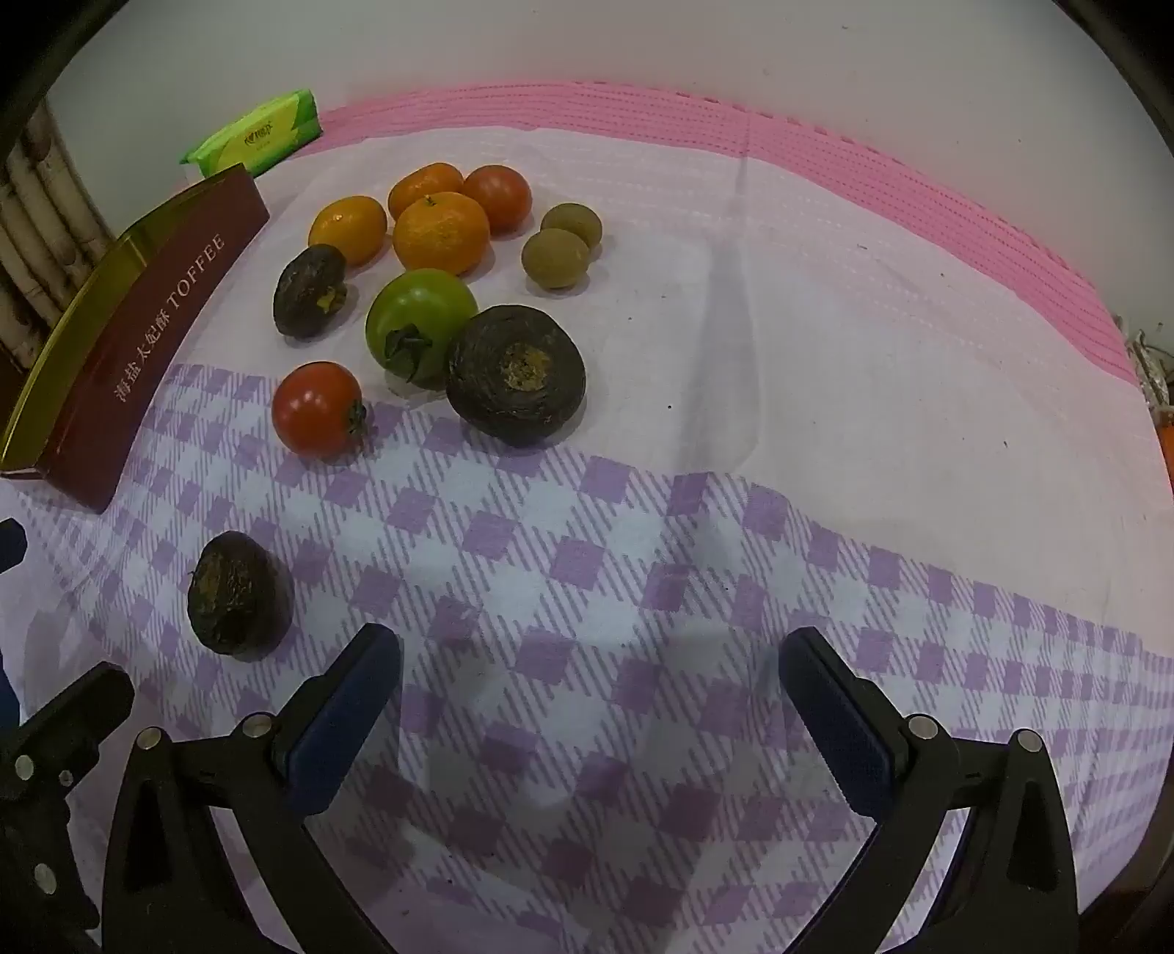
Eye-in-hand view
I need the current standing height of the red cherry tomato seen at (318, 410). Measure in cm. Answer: I'd say 2.6 centimeters.
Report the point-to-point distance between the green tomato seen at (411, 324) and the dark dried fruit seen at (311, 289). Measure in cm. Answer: approx 6.5 centimeters
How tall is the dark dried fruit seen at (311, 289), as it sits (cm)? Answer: It's 2.8 centimeters tall.
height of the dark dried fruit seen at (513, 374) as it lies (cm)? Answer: Its top is 2.8 centimeters up.
